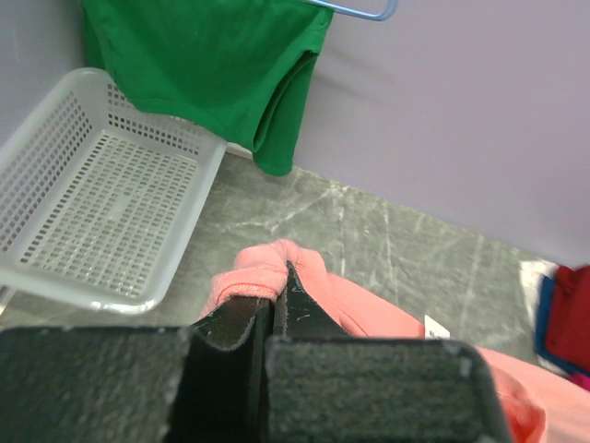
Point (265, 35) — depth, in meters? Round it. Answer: Estimated at 0.42 m.
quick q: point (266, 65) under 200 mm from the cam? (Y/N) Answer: N
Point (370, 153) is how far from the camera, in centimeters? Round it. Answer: Maybe 67 cm.
